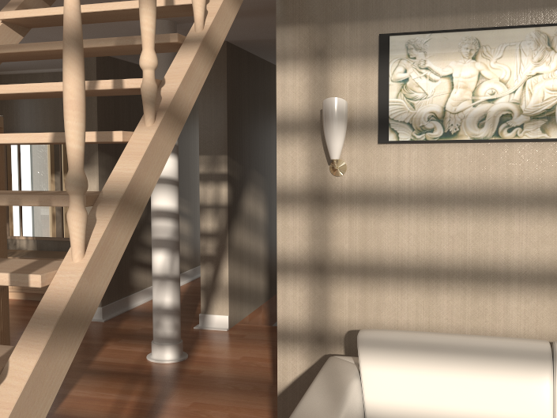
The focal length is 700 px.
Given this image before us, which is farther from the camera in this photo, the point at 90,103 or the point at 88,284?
the point at 90,103

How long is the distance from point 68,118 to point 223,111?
13.8 feet

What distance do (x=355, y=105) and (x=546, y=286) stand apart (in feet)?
3.76

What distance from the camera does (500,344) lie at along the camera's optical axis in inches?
108

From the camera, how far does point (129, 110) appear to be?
6.67 metres

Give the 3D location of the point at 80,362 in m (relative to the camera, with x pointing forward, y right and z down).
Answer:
(4.91, -1.41, 1.09)

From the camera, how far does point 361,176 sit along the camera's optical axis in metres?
3.26

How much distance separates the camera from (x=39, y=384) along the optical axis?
144cm

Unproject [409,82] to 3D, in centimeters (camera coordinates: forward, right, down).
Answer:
(316, 58, -56)

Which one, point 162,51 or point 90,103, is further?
point 90,103

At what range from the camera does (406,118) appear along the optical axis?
3.18 meters

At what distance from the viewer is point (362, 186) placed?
3.26 meters

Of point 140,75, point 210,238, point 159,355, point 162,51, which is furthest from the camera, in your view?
point 140,75

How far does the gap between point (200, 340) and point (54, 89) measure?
11.9ft

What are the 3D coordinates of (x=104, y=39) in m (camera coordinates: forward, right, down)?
(2.39, -0.60, -0.59)

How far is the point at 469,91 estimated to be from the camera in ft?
10.2

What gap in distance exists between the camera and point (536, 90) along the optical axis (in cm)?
304

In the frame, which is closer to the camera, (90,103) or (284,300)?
(284,300)

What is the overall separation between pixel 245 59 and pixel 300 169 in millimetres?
3147

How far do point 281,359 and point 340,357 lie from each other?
43 cm

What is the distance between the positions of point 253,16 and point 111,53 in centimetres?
235

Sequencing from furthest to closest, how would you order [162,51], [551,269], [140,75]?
[140,75] → [551,269] → [162,51]

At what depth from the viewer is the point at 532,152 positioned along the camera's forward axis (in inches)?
121
